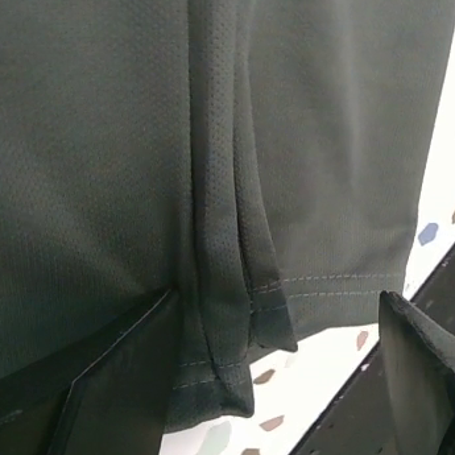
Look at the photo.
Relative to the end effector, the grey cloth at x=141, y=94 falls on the left.
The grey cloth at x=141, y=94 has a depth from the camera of 0.133 m.
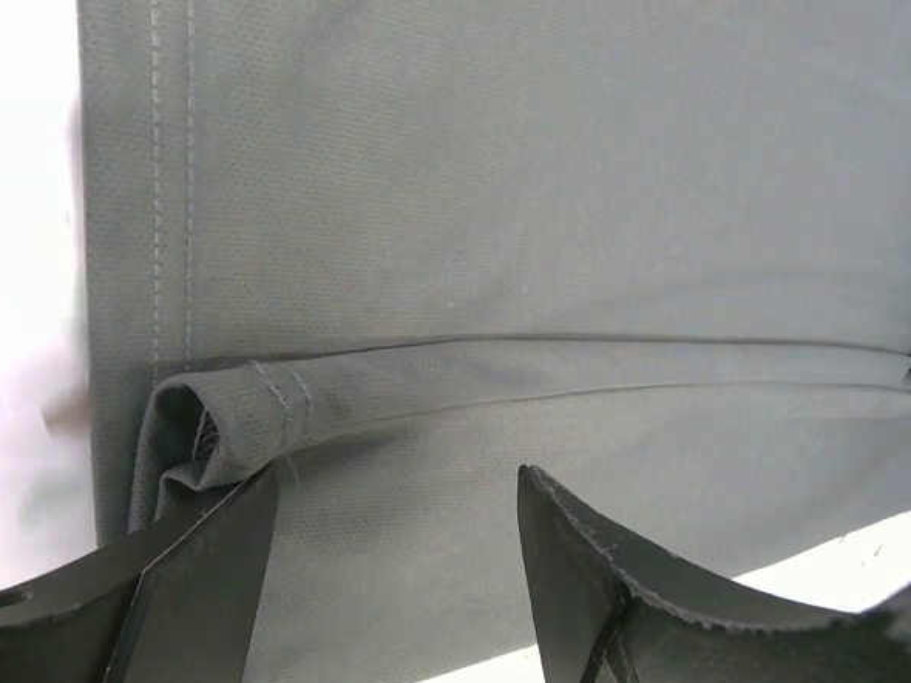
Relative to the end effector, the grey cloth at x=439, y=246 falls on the right.
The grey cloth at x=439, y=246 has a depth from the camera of 0.157 m.
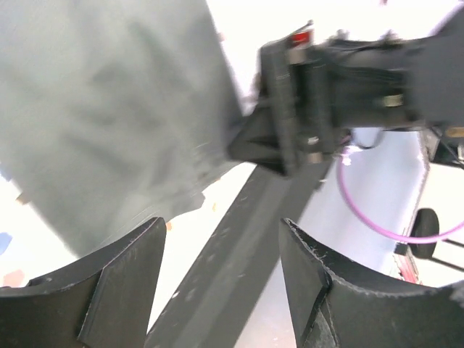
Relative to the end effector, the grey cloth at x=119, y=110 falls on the left.
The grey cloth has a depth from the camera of 0.211 m.
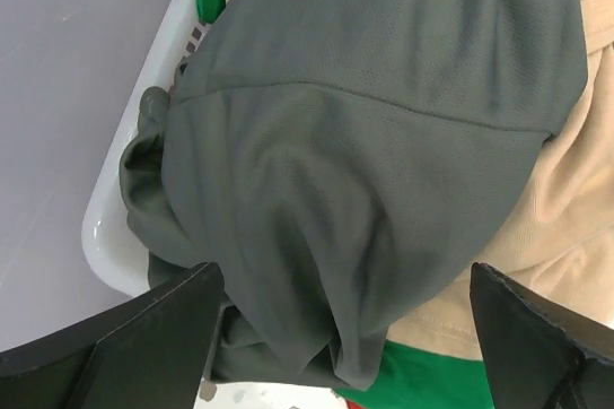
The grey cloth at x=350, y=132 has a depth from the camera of 0.162 m.
